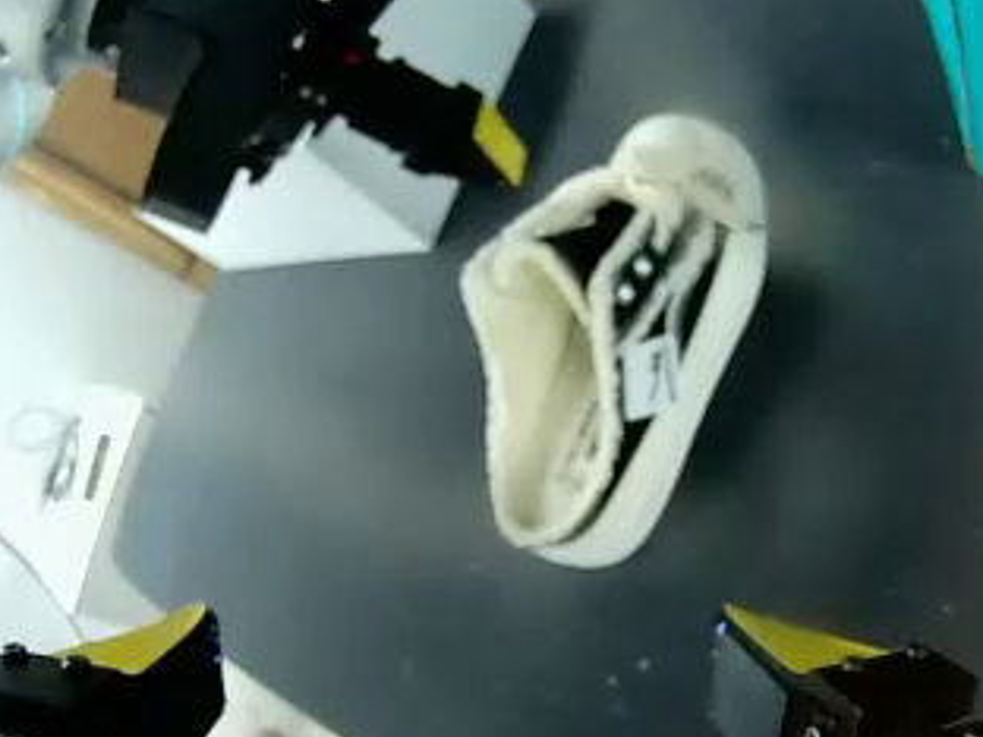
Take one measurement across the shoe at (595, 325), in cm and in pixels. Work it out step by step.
Physical span ≈ 13.9 cm
Edge pixels: (463, 267), (720, 380)
Span in the image = √((720 - 463)² + (380 - 267)²) = 281 px
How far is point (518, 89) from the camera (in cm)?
55.5
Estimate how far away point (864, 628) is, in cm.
23.4
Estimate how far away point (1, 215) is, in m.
1.179
